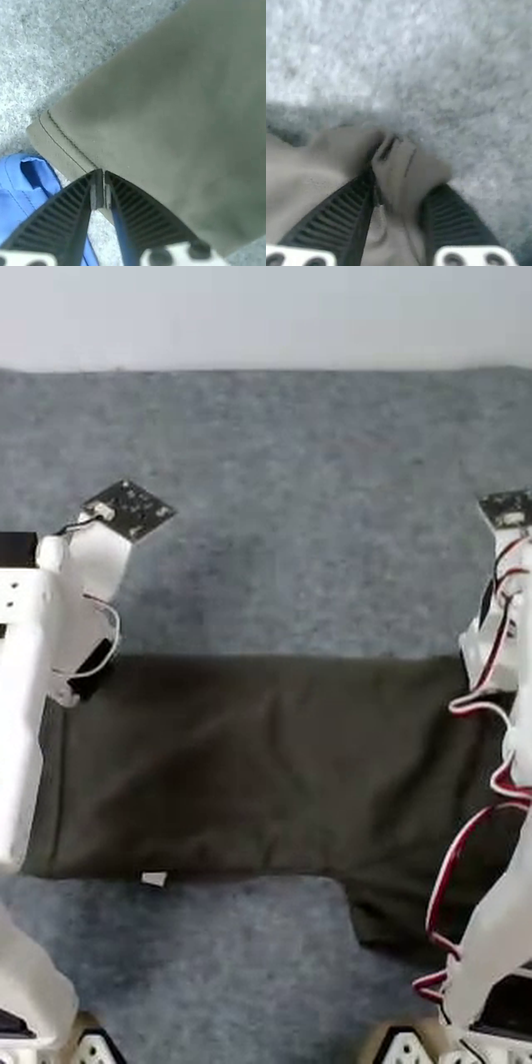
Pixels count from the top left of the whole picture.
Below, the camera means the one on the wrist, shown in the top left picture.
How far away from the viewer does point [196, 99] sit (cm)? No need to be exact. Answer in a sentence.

The camera sees point [196, 99] at a depth of 15 cm.

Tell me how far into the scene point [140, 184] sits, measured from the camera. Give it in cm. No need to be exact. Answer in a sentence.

From the viewpoint of this photo, point [140, 184] is 16 cm away.

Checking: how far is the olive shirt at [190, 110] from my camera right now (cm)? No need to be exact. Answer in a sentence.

The camera sees the olive shirt at [190, 110] at a depth of 15 cm.

